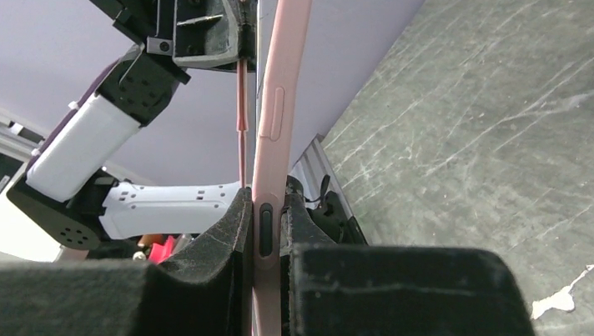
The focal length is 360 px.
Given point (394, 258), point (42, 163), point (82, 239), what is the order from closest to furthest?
point (394, 258), point (42, 163), point (82, 239)

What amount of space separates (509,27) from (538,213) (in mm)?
250

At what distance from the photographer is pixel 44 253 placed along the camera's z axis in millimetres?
2880

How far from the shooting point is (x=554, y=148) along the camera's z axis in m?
0.323

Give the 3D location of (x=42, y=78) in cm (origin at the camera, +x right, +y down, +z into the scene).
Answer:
(-49.4, -17.3, 67.8)

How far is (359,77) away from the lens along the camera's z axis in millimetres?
717

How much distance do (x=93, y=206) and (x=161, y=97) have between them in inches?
8.53

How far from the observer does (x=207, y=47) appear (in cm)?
22.4

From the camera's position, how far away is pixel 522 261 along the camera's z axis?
1.001 feet

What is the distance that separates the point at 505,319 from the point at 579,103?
0.379 m

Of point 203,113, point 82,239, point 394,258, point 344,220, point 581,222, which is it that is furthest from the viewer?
point 203,113

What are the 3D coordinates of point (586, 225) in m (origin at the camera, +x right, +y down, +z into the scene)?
(0.219, 0.043, 0.277)

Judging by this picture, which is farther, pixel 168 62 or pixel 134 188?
pixel 134 188

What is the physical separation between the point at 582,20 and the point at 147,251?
1.404m

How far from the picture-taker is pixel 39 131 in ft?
2.414

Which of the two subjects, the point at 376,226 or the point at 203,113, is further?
the point at 203,113

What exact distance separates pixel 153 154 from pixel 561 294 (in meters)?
0.696

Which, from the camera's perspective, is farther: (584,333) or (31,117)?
(31,117)

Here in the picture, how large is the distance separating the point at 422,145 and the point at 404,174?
0.045 meters

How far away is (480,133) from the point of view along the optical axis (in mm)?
402

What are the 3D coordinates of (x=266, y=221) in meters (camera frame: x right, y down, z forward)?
(-0.010, 0.018, 0.122)

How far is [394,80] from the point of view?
61.2 centimetres

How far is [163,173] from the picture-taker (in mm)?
773
